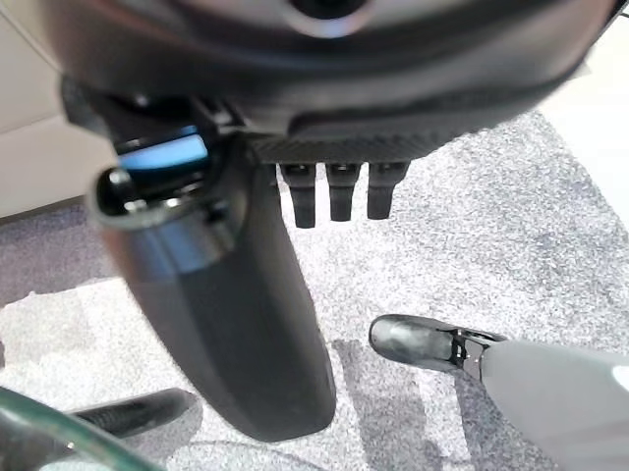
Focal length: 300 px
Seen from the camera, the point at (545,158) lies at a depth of 47.6 centimetres.
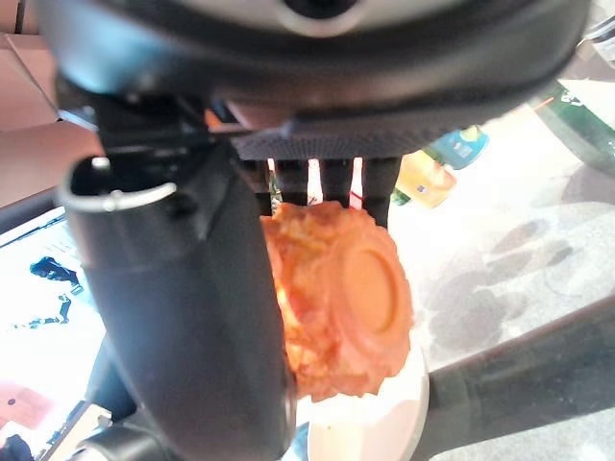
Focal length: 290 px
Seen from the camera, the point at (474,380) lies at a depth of 25.8 centimetres.
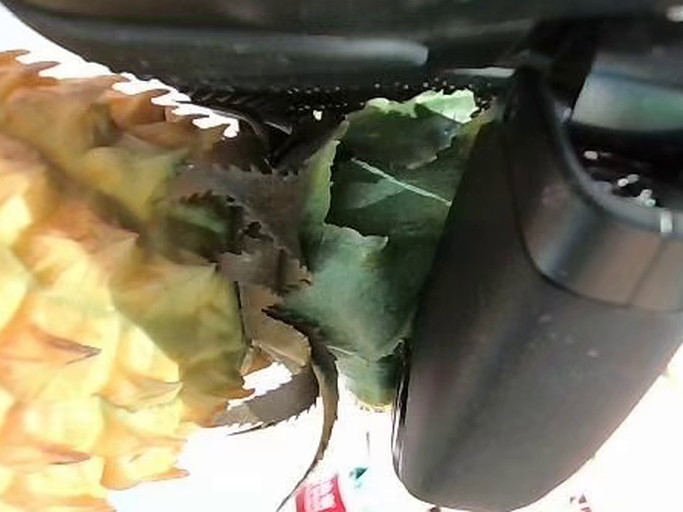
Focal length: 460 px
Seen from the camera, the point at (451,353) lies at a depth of 6.8 centimetres.
